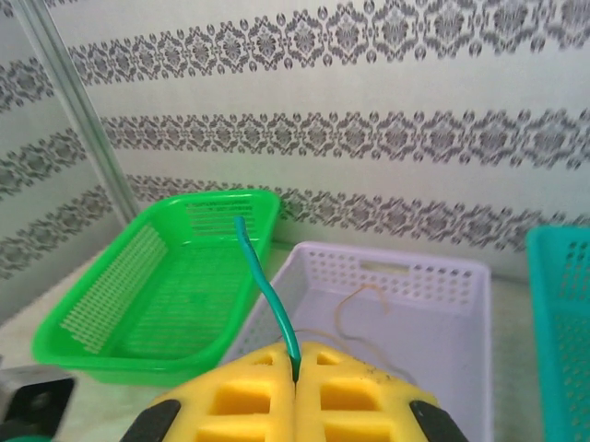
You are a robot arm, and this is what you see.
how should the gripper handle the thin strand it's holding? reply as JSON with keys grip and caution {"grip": "light pinch near one end", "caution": "it's thin and bendy, so keep the free end from snagging on basket edges"}
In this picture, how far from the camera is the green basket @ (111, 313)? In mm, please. 544
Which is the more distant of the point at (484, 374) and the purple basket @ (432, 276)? purple basket @ (432, 276)
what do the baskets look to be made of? Molded plastic
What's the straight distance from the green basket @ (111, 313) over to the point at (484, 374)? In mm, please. 500
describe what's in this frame Yellow gripper fingers hold a teal wire-like strand in front of green, pale purple and teal baskets, with a patterned wall behind.
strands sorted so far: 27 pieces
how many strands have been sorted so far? 27 pieces
